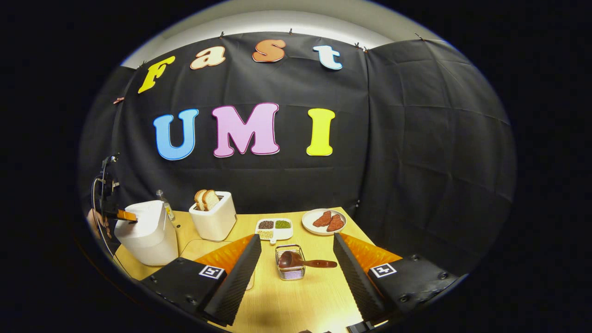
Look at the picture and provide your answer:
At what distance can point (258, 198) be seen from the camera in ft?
2.632

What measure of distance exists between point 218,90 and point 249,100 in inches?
7.99

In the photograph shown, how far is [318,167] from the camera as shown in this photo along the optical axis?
2.753 ft

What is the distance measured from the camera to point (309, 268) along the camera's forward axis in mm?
360

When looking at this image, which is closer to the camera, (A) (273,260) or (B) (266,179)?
(A) (273,260)

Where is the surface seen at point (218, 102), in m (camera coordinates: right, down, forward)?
(-0.417, -0.407, 0.638)

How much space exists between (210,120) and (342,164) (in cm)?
81.1

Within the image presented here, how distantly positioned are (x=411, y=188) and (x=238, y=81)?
3.817 ft

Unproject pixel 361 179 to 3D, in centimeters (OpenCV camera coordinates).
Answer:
(43.5, 7.4, 92.8)

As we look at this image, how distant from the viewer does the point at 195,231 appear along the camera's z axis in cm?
51.1

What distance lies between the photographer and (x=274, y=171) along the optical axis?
79.0cm

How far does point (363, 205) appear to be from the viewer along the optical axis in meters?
0.919

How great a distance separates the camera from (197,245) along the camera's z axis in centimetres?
42.3

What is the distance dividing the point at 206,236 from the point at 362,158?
98.4 cm

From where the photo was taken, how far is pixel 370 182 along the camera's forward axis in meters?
0.880

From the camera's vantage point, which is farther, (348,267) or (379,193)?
(379,193)

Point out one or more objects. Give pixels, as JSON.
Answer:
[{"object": "silvery wire chopstick holder", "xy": [290, 269]}]

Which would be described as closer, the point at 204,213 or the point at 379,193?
the point at 204,213
